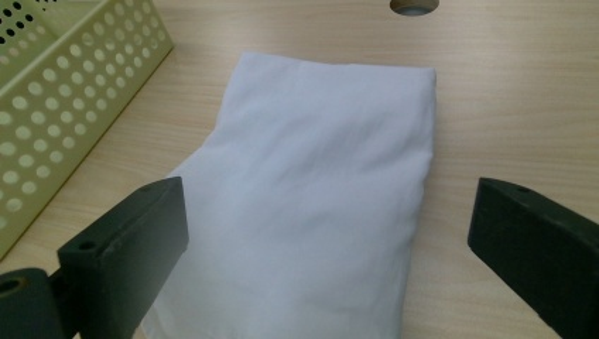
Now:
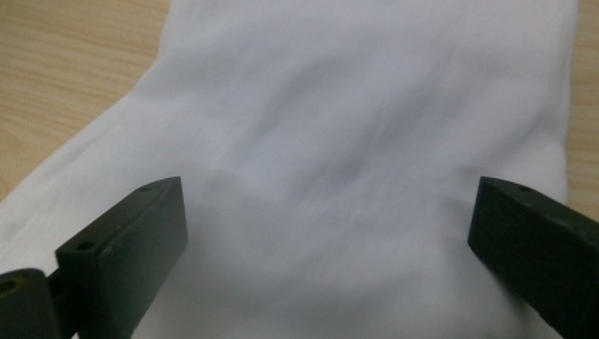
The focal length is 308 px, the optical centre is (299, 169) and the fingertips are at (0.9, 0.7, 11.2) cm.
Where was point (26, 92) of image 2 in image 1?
[146, 153]
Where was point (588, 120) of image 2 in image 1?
[461, 141]
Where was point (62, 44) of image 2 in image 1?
[165, 127]
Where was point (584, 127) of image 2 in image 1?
[457, 145]
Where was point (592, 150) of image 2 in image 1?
[461, 156]
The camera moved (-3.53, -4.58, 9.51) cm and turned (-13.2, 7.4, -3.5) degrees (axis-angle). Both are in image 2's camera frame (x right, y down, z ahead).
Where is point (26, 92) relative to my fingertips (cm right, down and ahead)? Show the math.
In image 1: (146, 153)
Lens distortion: small
With the camera's turn undone = (146, 153) rotated by (13.2, -7.4, 3.5) degrees = (88, 63)
Parallax in x = 88 - 26 = 62 px
Pixels from centre = 88 - 299 = -211 px
Depth = (focal length * move right - pixels from centre * move ahead) / parallax = (308 * (-3.53) - (-211) * 9.51) / 62 = (-1087.24 - (-2006.61)) / 62 = 919.37 / 62 = 14.8 cm
Right of the camera = (x - centre x) * depth / focal length = (26 - 299) * 14.8 / 308 = -13.1 cm
Down from the camera = (y - centre y) * depth / focal length = (92 - 169) * 14.8 / 308 = -3.7 cm
From the fingertips = (right, down, depth) - fingertips = (-13.1, -3.7, 14.8) - (0.9, 0.7, 11.2) = (-14.0, -4.4, 3.6) cm
Between the fingers? no
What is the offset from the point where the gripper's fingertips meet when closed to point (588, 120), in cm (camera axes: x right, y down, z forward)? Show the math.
In image 1: (461, 141)
Lens distortion: small
With the camera's turn undone = (461, 141) rotated by (13.2, -7.4, 3.5) degrees = (422, 79)
Parallax in x = 422 - 588 = -166 px
Pixels from centre = 422 - 299 = 123 px
Depth = (focal length * move right - pixels from centre * move ahead) / parallax = (308 * (-3.53) - 123 * 9.51) / (-166) = (-1087.24 - 1169.73) / (-166) = -2256.97 / (-166) = 13.6 cm
Right of the camera = (x - centre x) * depth / focal length = (588 - 299) * 13.6 / 308 = 12.8 cm
Down from the camera = (y - centre y) * depth / focal length = (120 - 169) * 13.6 / 308 = -2.2 cm
From the fingertips = (right, down, depth) - fingertips = (12.8, -2.2, 13.6) - (0.9, 0.7, 11.2) = (11.9, -2.9, 2.4) cm
Between the fingers? no
